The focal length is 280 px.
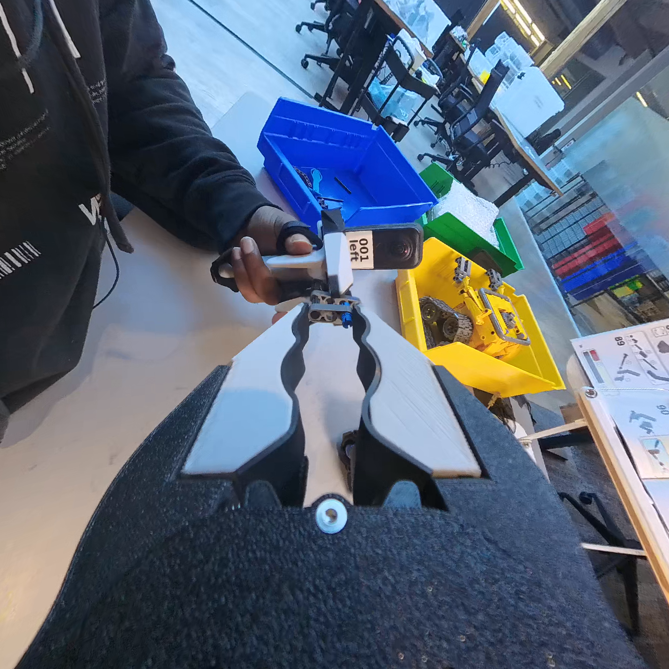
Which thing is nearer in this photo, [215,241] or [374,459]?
[374,459]

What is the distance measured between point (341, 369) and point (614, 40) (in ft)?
25.74

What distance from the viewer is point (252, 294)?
0.813 feet

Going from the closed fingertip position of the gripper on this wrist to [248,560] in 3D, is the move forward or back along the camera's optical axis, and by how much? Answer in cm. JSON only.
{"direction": "back", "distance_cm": 10.7}

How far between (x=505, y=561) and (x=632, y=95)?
7194 millimetres

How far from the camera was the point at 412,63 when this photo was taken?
166.3 cm

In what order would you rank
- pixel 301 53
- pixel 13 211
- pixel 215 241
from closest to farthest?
pixel 13 211 → pixel 215 241 → pixel 301 53

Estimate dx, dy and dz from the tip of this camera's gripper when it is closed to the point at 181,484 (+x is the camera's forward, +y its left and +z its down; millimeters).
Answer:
(-92, 33, 47)

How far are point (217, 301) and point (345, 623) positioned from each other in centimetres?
32.4

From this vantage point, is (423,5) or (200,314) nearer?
(200,314)

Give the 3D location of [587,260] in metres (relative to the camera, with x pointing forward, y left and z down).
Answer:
(4.131, -3.730, -1.095)

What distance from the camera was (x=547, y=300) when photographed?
11.855 ft

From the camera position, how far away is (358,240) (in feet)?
0.96

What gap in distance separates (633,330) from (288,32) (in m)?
4.05

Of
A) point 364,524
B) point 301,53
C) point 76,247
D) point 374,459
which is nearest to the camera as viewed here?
point 364,524

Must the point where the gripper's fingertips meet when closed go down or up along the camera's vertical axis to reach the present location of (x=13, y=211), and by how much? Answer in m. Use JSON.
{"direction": "up", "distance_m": 0.053}

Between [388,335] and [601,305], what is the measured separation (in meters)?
6.16

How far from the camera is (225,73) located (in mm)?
1901

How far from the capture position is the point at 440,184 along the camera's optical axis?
2.408ft

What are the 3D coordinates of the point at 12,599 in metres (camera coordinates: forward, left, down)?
(0.164, 0.188, 0.155)

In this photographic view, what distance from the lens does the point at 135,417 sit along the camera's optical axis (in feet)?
0.77

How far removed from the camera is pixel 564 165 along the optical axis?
4950mm

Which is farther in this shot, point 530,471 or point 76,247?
point 76,247

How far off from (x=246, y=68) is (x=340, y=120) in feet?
7.65

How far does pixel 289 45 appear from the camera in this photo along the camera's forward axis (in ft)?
8.94

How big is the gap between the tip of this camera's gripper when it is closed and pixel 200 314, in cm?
21.1

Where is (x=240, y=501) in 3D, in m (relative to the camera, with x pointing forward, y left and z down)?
(0.064, 0.021, 0.038)
